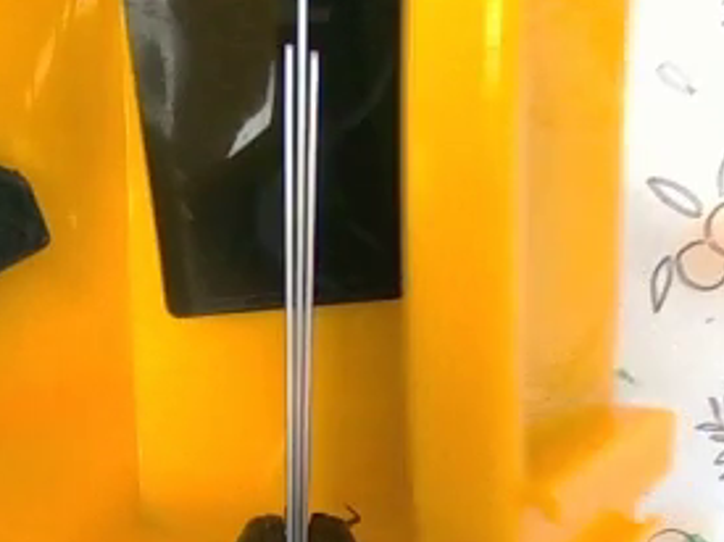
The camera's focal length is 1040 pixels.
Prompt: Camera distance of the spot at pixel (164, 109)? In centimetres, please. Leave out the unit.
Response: 19.4

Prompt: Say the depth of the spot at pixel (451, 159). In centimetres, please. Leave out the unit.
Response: 9.7

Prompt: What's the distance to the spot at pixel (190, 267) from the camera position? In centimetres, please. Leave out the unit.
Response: 19.4

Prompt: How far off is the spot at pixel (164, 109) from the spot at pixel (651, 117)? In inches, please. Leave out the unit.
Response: 3.4

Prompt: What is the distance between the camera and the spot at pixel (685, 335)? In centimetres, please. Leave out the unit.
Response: 18.7

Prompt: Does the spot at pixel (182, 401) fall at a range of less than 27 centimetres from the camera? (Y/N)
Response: Y

